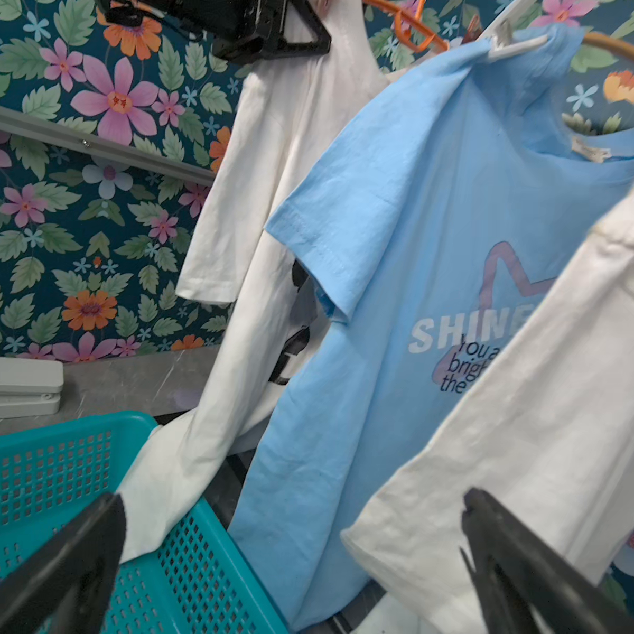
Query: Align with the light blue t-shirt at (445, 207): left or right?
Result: right
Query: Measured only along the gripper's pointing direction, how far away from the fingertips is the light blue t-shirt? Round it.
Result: approximately 23 cm
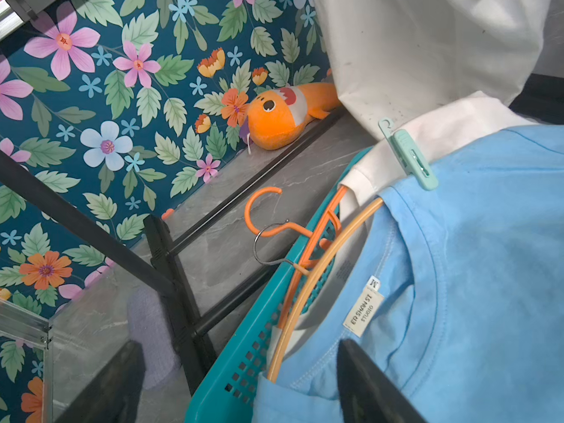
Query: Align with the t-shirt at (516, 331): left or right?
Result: right
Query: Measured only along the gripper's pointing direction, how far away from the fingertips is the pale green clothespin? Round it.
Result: approximately 19 cm
